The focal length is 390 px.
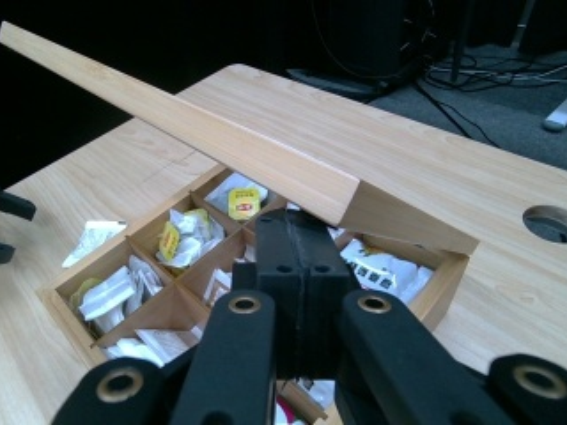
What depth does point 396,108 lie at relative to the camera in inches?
67.81

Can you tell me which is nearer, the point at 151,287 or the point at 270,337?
the point at 270,337

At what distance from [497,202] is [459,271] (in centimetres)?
17.5

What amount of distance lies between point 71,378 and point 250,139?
1.025 feet

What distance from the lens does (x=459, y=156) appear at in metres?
0.47

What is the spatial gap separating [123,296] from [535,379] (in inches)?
10.61

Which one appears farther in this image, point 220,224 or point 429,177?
point 429,177

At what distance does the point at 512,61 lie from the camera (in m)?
1.92

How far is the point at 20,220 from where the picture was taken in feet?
1.48

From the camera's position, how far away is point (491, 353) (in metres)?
0.30

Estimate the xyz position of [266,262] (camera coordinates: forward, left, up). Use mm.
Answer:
(81, 4, -11)

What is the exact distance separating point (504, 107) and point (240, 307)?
189.4 centimetres

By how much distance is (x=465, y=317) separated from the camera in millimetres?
324

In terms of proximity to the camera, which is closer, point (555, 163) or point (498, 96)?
point (555, 163)

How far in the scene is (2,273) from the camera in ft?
1.30

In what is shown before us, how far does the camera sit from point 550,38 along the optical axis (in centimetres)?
188.8

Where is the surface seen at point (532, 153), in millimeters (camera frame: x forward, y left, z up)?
(1449, -891, 214)

